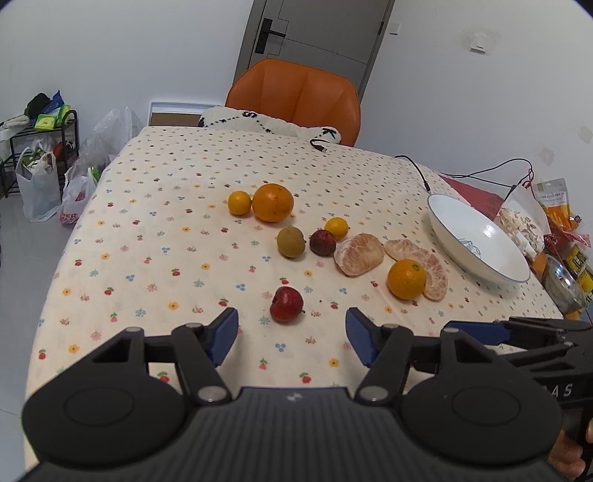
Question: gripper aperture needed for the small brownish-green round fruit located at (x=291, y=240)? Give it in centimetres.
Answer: I'd say 2.4 cm.

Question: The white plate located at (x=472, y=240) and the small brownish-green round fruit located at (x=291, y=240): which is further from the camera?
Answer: The farther one is the white plate.

